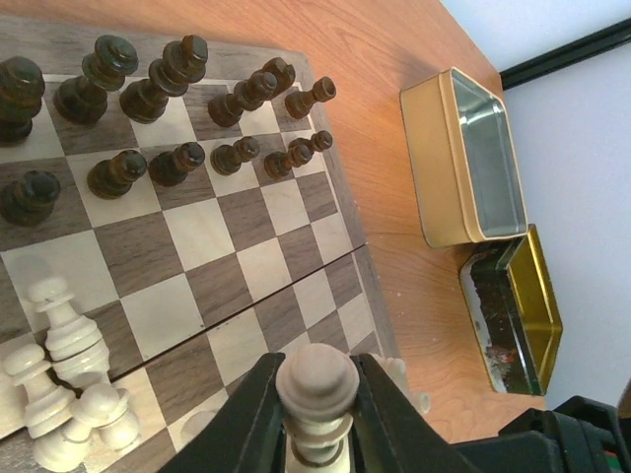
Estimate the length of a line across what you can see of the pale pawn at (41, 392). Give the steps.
True size ~ 2.7 cm
Opposite edges: (19, 348), (58, 426)
Size in pixels = sqrt((58 - 19)**2 + (426 - 348)**2) = 87 px
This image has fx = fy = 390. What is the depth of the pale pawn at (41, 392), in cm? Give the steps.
Distance from the camera = focal length * true size / size in pixels = 390 * 2.7 / 87 = 12.1 cm
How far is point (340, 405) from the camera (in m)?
0.075
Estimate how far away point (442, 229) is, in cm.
39.3
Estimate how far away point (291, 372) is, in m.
0.078
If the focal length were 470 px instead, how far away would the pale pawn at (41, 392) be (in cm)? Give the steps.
Distance from the camera = focal length * true size / size in pixels = 470 * 2.7 / 87 = 14.6 cm
